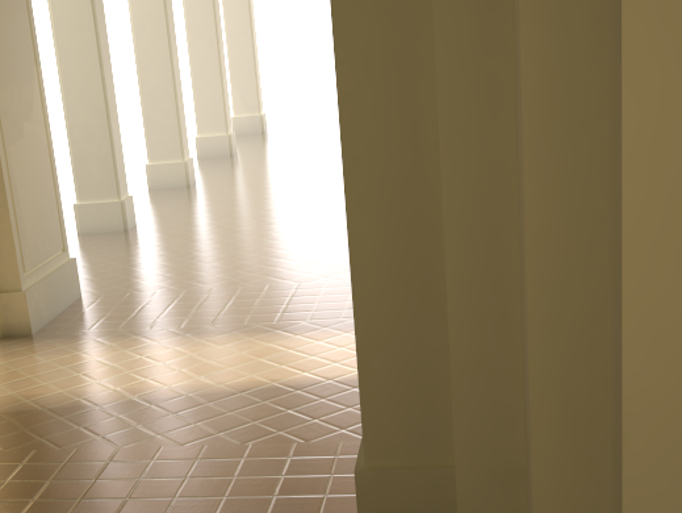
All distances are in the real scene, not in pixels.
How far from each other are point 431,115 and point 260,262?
7725 millimetres

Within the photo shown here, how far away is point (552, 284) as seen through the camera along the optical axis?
3777 millimetres

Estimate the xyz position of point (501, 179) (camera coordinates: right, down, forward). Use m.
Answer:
(0.60, -0.28, 4.48)

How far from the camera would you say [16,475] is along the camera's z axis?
23.6 ft

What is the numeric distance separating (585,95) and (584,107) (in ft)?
0.11

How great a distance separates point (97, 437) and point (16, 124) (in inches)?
164

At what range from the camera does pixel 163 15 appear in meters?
19.0

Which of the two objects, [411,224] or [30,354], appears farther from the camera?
[30,354]

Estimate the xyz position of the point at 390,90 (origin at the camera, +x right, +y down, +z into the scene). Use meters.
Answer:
(0.22, -0.75, 5.45)

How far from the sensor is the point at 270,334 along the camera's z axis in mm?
10028

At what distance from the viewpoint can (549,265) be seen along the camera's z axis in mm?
3764

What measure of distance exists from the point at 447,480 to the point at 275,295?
19.2ft

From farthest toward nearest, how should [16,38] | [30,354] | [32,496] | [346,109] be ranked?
[16,38]
[30,354]
[32,496]
[346,109]

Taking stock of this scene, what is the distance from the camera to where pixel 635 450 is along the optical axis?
3503 millimetres

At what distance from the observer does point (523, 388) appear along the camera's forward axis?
4406 mm

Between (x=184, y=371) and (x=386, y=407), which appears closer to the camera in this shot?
(x=386, y=407)

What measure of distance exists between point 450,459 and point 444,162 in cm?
191

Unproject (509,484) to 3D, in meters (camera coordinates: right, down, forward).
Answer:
(0.69, 0.94, 4.74)

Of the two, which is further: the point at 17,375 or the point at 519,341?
the point at 17,375

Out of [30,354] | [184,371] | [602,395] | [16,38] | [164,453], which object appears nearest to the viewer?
[602,395]

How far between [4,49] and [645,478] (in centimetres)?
862

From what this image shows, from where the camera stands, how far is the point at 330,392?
836 centimetres

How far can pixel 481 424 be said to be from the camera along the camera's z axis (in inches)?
185
